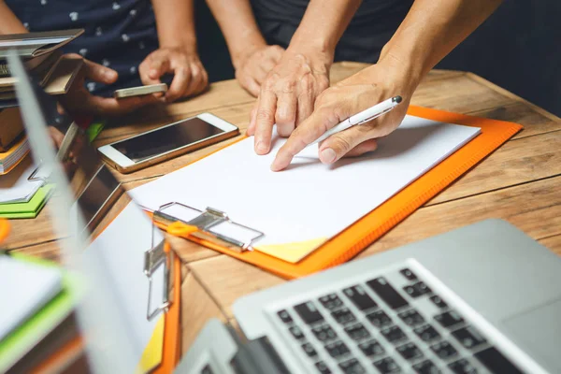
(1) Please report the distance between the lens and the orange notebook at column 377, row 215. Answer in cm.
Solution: Roughly 60.4 cm.
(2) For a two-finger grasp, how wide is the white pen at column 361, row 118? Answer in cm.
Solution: Roughly 0.9 cm.
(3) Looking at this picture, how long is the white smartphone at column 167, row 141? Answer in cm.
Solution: Roughly 13.2 cm.
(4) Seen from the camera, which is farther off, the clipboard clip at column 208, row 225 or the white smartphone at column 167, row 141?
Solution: The white smartphone.
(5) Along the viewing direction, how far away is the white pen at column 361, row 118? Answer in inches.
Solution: Roughly 26.5 in.
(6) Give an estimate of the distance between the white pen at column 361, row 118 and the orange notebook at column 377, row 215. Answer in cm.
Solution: Roughly 10.8 cm.
